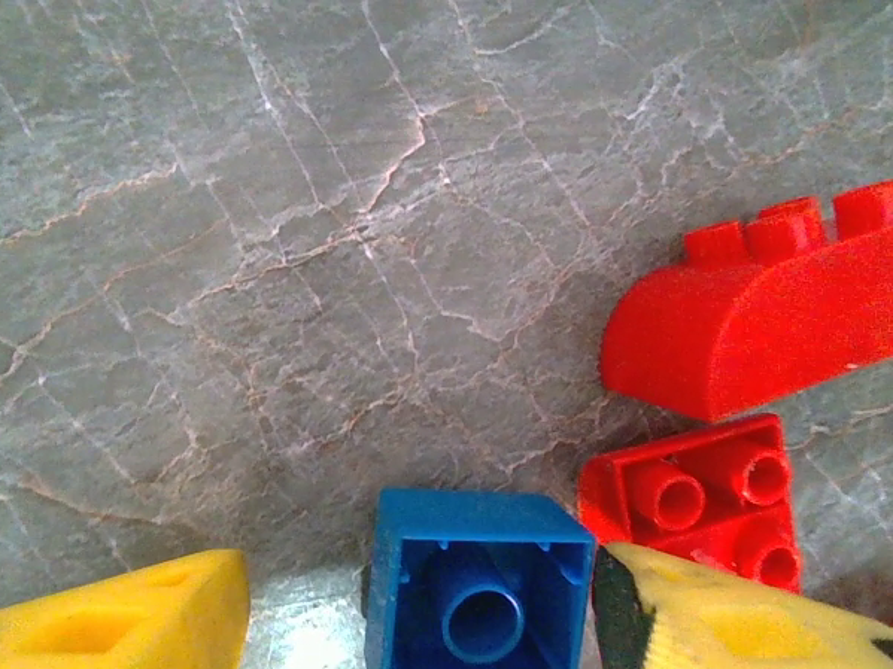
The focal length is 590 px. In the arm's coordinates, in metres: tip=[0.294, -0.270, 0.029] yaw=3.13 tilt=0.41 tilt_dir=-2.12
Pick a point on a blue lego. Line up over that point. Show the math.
Blue lego: pixel (479, 608)
Spot straight below the gripper: (416, 575)
Error right in the image ~ 0.011 m
Error up in the image ~ -0.008 m
Image right, in the arm's axes = (cos(yaw), sin(yaw)) = (cos(3.13), sin(3.13)) = (-1.000, 0.012)
Image up, in the arm's axes = (-sin(yaw), cos(yaw)) = (-0.012, -1.000)
Move = error right * image right + error up * image up = 0.011 * (-1.000, 0.012) + (-0.008) * (-0.012, -1.000) = (-0.011, 0.008) m
Target = tip + move = (0.294, -0.270) + (-0.011, 0.008) = (0.283, -0.262) m
Length of the move = sqrt((-0.011)**2 + 0.008**2) = 0.014 m
Lined up before moving (within 0.02 m)? 0.014 < 0.02, so yes
